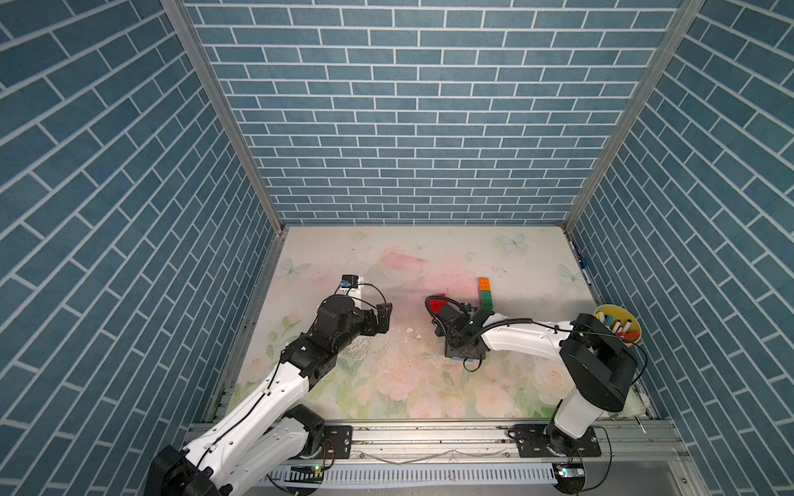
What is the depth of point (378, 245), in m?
1.17
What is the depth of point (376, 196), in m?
1.16
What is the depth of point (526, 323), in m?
0.56
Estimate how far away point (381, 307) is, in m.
0.71
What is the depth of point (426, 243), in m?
1.18
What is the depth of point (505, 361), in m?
0.89
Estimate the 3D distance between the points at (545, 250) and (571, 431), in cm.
69.6
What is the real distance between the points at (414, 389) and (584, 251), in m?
0.84
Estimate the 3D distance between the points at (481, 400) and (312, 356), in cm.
49.7
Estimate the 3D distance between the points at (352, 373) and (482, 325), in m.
0.43
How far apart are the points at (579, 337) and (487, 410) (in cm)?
40.8
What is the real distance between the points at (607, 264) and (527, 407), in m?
0.57
